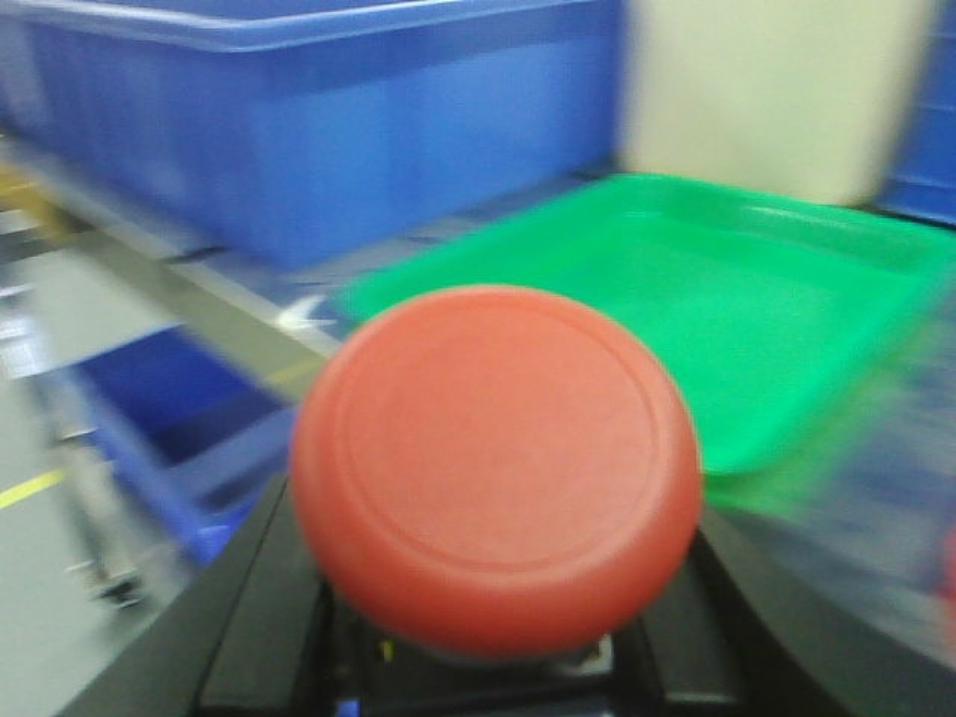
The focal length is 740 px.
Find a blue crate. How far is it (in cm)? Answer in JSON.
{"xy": [303, 130], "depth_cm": 49.3}
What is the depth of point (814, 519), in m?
0.29
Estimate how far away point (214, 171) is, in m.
0.52
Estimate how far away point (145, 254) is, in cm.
54.2
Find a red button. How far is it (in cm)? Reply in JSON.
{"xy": [496, 463], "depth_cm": 7.3}
